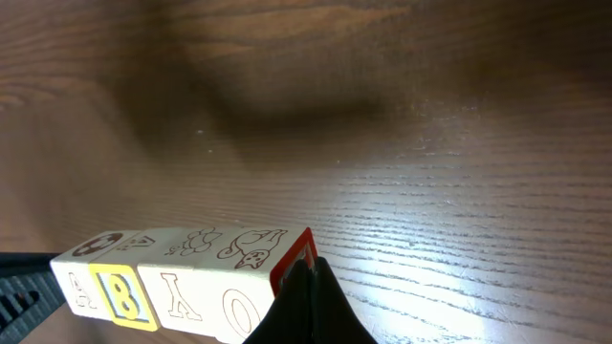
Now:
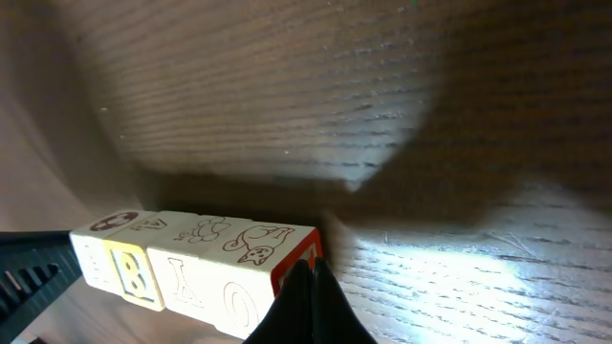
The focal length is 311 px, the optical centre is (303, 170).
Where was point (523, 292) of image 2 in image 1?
[467, 234]
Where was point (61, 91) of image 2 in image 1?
[164, 117]
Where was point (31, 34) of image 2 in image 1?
[150, 79]
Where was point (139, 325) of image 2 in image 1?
hidden
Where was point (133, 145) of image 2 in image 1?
[220, 156]
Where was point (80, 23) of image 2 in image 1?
[199, 76]
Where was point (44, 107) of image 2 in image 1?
[141, 128]
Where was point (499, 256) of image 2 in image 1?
[455, 215]
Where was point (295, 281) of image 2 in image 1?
on the gripper
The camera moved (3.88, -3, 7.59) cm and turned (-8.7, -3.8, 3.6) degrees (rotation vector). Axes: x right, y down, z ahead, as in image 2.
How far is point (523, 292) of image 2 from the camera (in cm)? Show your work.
In image 1: (467, 234)
Lens distortion: small
Corrected for the turn = (467, 234) rotated by (8.7, 3.8, -3.6) degrees = (494, 176)
Disparity in y = 176 − 292 = -116 px
Pixels from centre = 176 − 170 = 6 px
Depth = (focal length × move down − pixels from centre × move ahead) ÷ disparity = (311 × (-3) − 6 × 7.59) ÷ (-116) = (-933 − 45.54) ÷ (-116) = -978.54 ÷ (-116) = 8.4 cm
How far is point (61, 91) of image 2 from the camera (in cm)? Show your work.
In image 1: (164, 117)
Lens distortion: small
Corrected for the turn = (164, 117) rotated by (8.7, 3.8, -3.6) degrees = (179, 77)
Disparity in x = 179 − 61 = 118 px
Pixels from centre = 179 − 303 = -124 px
Depth = (focal length × move right − pixels from centre × move ahead) ÷ disparity = (311 × 3.88 − (-124) × 7.59) ÷ 118 = (1206.68 − (-941.16)) ÷ 118 = 2147.84 ÷ 118 = 18.2 cm
